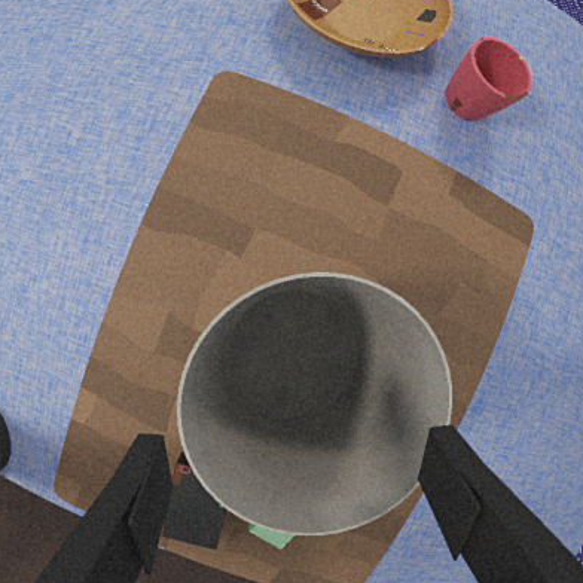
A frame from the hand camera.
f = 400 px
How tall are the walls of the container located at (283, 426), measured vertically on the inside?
0.15 m.
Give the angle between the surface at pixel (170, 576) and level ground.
90°.
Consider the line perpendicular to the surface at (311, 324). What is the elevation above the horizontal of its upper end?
90°.
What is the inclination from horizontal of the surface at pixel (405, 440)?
89°.
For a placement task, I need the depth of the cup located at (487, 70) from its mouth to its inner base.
0.06 m.
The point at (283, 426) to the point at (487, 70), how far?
0.36 m.
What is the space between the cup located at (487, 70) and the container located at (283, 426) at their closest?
0.20 m.
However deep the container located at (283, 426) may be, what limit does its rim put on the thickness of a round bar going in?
0.12 m.
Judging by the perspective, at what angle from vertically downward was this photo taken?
4°.
